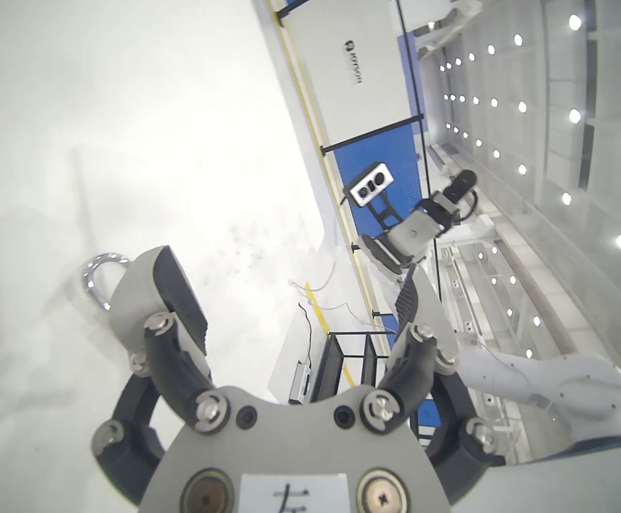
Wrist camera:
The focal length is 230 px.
> distance the surface at (334,469) and the surface at (380,396)
In cm, please. Digits only.
2.1
> Is the surface at (380,396) nearer the camera than the surface at (278,389), or is it the reverse?
surface at (380,396)
> What's the 3D distance the surface at (344,422) to the surface at (103,269)? In cm, please. Digits only.
19.2
> The surface at (334,469) or the surface at (103,269): which one is nearer the camera?
surface at (334,469)
